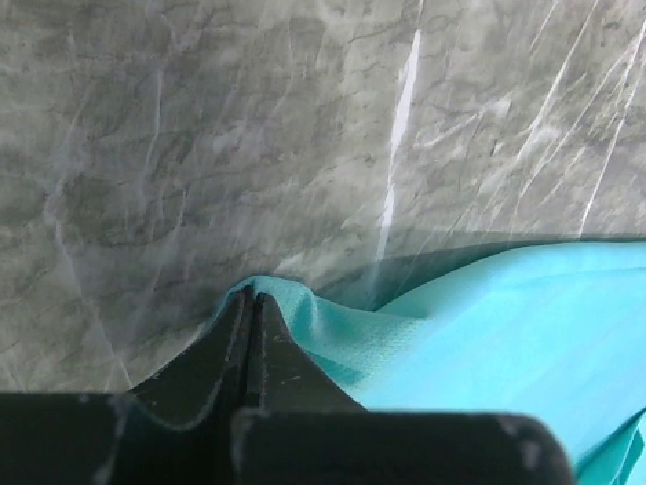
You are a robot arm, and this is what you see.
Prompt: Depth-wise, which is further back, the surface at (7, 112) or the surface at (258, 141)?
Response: the surface at (258, 141)

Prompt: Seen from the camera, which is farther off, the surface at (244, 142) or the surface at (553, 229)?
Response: the surface at (553, 229)

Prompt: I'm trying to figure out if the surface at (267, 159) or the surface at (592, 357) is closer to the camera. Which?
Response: the surface at (267, 159)

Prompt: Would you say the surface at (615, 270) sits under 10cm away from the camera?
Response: no

